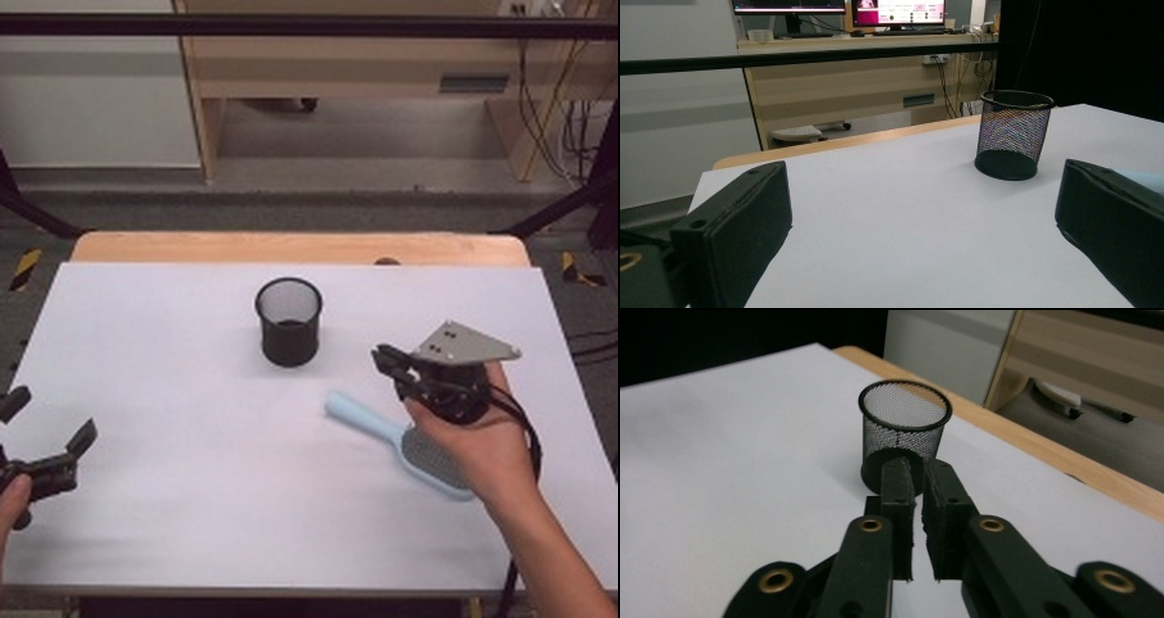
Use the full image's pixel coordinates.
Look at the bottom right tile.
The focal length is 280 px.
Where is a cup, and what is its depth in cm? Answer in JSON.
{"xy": [905, 431], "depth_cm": 24.0}
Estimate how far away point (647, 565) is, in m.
0.23
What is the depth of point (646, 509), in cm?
26.7
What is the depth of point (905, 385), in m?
0.29
